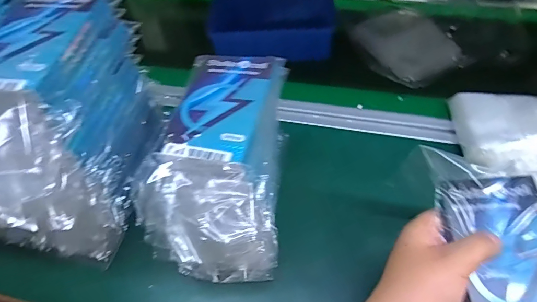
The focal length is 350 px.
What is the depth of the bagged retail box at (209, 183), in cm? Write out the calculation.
Endpoints: (214, 55), (203, 280)
True size ≈ 23.1 cm
Size in the image = √((214 − 203)² + (280 − 55)²) = 225 px
Distance from the camera = focal length × true size ÷ size in the image = 350 × 23.1 ÷ 225 = 35.9 cm
